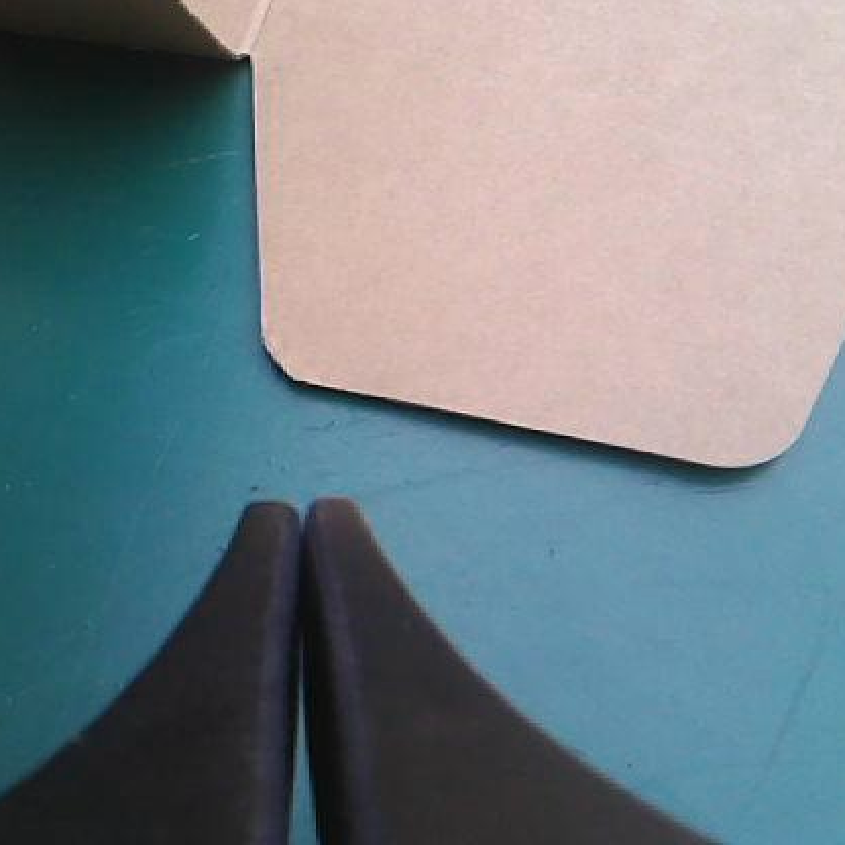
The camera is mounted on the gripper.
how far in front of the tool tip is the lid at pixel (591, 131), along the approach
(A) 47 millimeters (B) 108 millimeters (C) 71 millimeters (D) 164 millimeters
D
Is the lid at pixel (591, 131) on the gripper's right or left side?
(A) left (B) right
B
